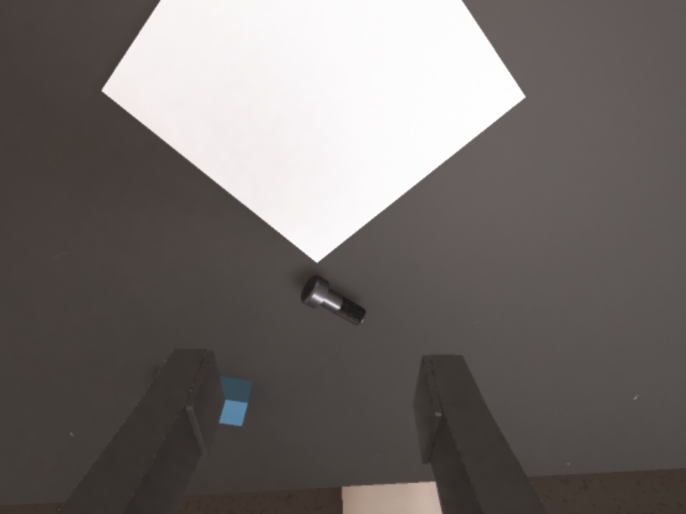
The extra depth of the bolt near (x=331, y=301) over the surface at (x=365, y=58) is 5.7 cm.
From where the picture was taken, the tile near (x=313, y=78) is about 13.2 cm away.
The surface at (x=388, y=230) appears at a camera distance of 17.6 cm.
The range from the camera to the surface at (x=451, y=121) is 14.2 cm.
